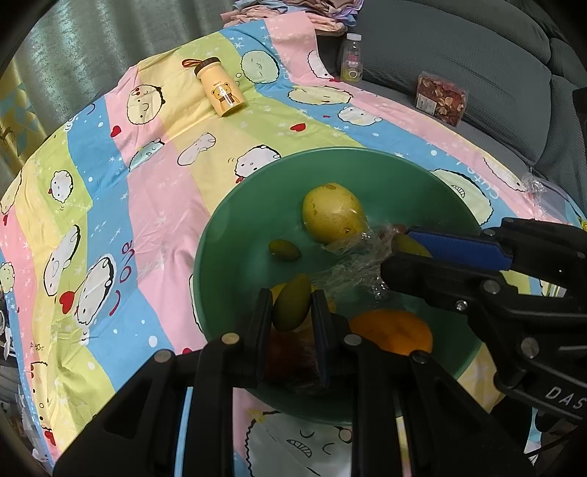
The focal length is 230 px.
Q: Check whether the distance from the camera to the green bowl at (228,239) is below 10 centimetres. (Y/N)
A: N.
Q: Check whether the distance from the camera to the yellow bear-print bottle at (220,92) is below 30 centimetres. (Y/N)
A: N.
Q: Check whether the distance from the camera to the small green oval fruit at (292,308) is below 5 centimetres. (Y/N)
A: N.
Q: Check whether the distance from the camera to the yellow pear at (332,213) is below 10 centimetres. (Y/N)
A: N.
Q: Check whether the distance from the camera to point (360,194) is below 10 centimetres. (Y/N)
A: N.
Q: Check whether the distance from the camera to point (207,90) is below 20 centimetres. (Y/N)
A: N.
